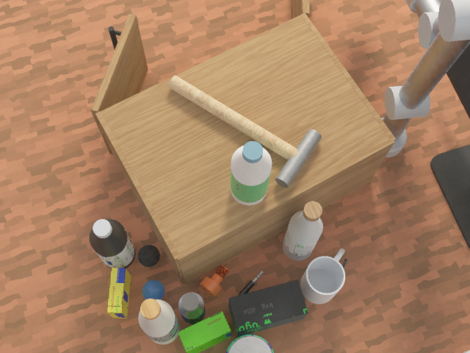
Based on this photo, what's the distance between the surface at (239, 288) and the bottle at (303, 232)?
20.7 centimeters
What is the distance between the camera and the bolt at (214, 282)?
116.7 centimeters
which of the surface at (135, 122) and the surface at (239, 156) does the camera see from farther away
The surface at (135, 122)
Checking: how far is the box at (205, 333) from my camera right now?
107.5 centimeters
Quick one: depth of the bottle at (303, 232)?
107.3 centimeters
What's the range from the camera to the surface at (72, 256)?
121.9 centimeters
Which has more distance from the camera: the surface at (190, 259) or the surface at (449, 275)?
The surface at (449, 275)
